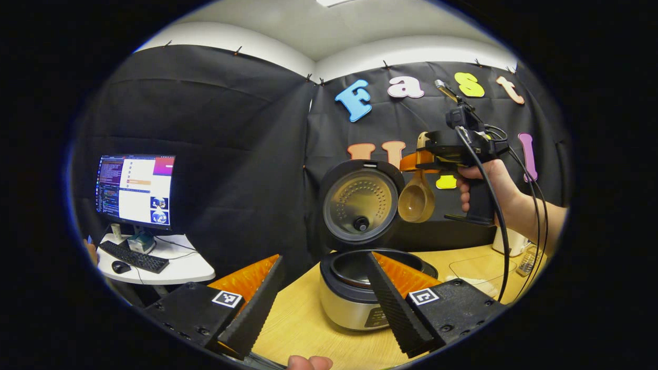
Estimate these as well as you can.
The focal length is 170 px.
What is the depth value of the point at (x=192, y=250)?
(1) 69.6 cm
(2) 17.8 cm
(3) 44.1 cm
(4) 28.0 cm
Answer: 3
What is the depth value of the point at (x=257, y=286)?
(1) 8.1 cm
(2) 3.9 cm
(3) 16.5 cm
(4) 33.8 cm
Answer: 1
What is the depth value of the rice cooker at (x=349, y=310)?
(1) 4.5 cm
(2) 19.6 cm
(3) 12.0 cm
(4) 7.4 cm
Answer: 2
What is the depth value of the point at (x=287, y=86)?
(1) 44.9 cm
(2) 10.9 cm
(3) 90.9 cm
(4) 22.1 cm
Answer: 3
